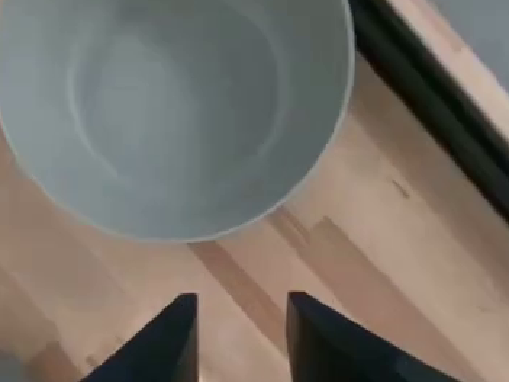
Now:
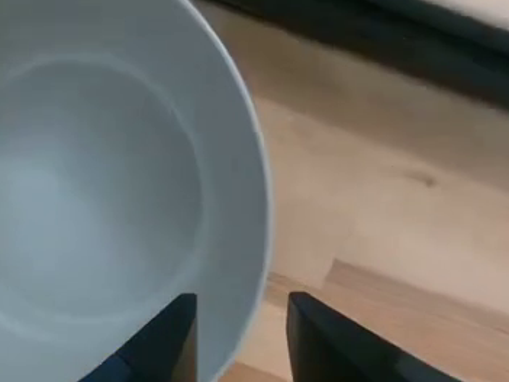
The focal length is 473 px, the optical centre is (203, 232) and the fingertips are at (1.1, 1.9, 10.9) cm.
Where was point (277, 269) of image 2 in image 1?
[287, 205]
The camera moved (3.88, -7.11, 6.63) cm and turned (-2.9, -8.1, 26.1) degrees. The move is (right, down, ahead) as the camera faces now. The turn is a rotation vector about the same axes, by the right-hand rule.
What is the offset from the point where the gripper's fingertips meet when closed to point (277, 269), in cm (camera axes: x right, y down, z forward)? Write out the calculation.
Same point in image 1: (287, 205)
Lens distortion: small
With the camera's turn undone = (287, 205) rotated by (2.9, 8.1, -26.1) degrees = (330, 129)
Disparity in y = 129 - 269 = -140 px
Pixels from centre = 129 - 232 = -103 px
Depth = (focal length * move down - pixels from centre * move ahead) / disparity = (473 * (-7.11) - (-103) * 6.63) / (-140) = (-3363.03 - (-682.89)) / (-140) = -2680.14 / (-140) = 19.1 cm
Right of the camera = (x - centre x) * depth / focal length = (277 - 203) * 19.1 / 473 = 3.0 cm
Down from the camera = (y - centre y) * depth / focal length = (269 - 232) * 19.1 / 473 = 1.5 cm
Offset = (right, down, depth) - fingertips = (3.0, 1.5, 19.1) - (1.1, 1.9, 10.9) = (1.9, -0.4, 8.2) cm
Between the fingers? no
